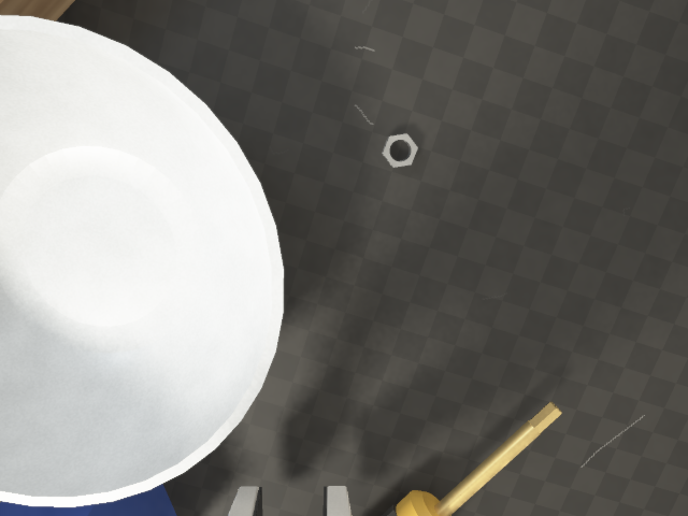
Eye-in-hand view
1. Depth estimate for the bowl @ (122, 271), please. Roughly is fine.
18 centimetres.
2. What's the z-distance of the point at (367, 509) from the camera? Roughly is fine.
20 centimetres.
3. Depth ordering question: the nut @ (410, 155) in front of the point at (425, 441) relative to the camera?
Yep.
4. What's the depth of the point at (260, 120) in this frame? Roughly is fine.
17 centimetres.
